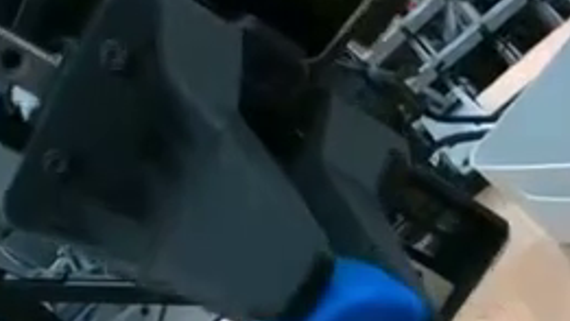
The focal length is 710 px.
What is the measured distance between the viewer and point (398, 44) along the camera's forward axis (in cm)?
218.8

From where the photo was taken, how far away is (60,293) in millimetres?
643

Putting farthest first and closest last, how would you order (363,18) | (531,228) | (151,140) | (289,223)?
(531,228), (363,18), (151,140), (289,223)

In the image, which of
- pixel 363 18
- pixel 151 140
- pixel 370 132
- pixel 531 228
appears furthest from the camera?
pixel 531 228

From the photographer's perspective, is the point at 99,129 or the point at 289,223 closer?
the point at 289,223

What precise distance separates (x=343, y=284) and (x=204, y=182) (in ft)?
0.113

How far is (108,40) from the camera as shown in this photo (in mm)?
142

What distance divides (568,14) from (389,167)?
2187 mm

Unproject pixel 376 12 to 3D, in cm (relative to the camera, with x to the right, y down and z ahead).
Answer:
(2.4, -3.9, 20.2)

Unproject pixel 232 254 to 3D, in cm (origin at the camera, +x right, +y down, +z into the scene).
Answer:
(-0.8, 1.4, 10.8)

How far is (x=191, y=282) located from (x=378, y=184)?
0.072m

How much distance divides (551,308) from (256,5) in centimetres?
32.9

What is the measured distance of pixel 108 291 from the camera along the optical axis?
0.645 m

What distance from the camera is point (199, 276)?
11.2 cm

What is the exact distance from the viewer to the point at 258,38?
0.168 meters

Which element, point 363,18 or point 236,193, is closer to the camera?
point 236,193

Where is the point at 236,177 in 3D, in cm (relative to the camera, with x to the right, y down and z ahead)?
(-0.8, 0.3, 11.3)

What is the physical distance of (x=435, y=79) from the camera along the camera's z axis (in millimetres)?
2206

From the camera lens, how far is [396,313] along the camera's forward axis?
92mm

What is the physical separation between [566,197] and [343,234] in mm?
342

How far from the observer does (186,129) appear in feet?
0.417

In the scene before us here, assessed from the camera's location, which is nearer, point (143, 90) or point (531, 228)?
point (143, 90)

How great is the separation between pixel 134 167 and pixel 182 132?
0.017 metres
